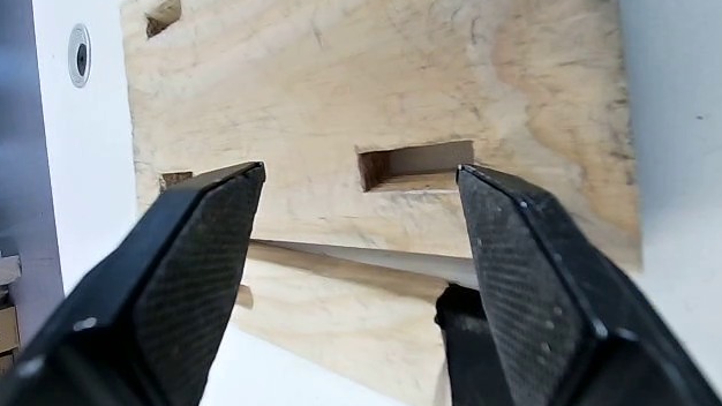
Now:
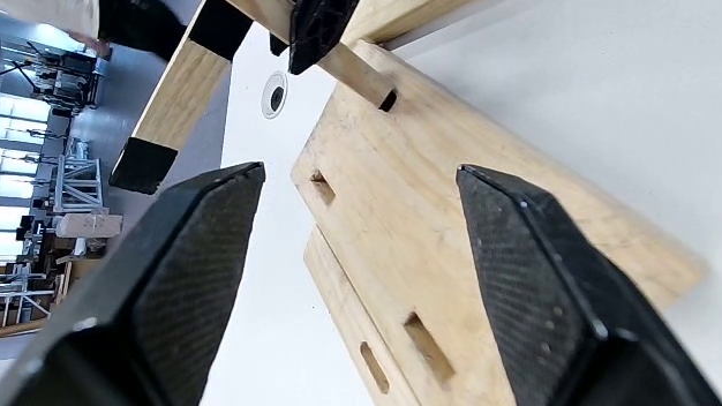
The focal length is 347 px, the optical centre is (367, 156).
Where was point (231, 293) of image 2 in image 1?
on the gripper
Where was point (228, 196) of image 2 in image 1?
on the gripper
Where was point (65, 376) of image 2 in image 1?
on the gripper
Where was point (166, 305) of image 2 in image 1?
on the gripper
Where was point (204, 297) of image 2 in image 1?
on the gripper
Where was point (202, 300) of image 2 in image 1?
on the gripper
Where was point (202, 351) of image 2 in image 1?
on the gripper
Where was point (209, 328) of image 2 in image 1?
on the gripper
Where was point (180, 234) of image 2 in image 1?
on the gripper
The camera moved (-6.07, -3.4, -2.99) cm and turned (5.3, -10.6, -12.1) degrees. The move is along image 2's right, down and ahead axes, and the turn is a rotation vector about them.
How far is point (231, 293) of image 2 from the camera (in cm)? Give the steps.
Match in image 1: it moves with the camera, so can't triangulate
Depth by eye ≈ 10.2 cm
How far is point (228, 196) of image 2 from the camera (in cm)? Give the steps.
Match in image 1: it moves with the camera, so can't triangulate
Depth by eye ≈ 9.1 cm
